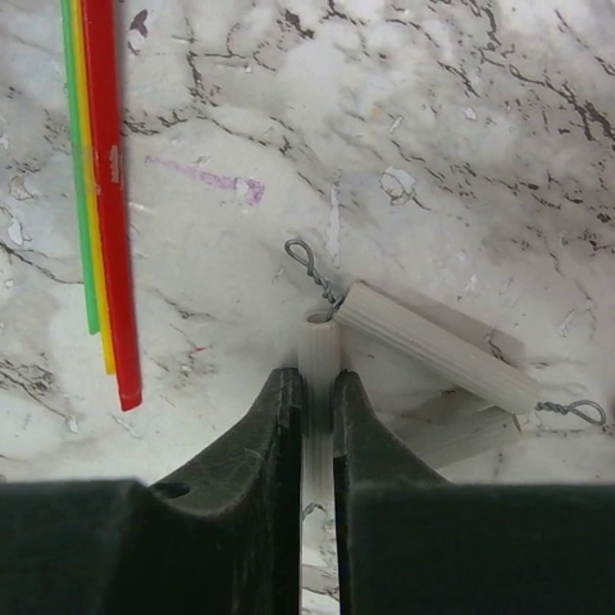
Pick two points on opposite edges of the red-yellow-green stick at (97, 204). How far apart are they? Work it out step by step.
Real size ≈ 1.1 cm
Edges: (77, 206), (126, 203)
Apparent size = √((126 − 77)² + (206 − 203)²) = 49 px
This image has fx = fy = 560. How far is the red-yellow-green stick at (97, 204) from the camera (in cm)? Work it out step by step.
Distance = focal length × real size ÷ apparent size = 560 × 1.1 ÷ 49 = 12.6 cm
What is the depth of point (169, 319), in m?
0.142
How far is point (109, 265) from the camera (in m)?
0.131
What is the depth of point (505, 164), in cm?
12.3
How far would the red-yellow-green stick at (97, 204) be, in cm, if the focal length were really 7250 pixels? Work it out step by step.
Distance = focal length × real size ÷ apparent size = 7250 × 1.1 ÷ 49 = 162.8 cm
